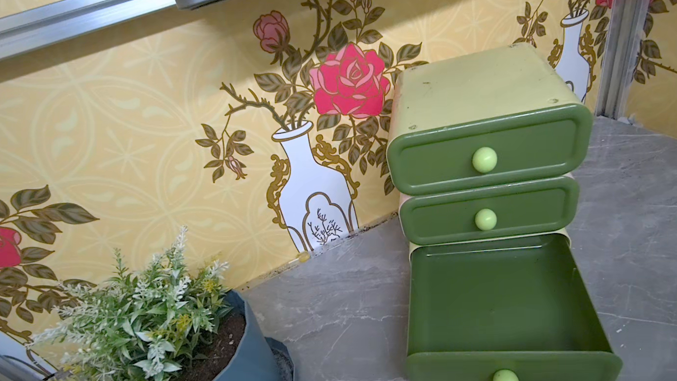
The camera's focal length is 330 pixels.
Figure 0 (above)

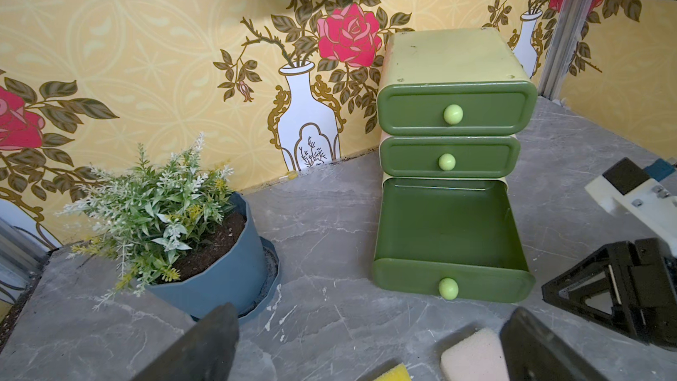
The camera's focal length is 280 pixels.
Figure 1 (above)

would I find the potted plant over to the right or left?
left
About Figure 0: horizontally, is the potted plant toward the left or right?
left
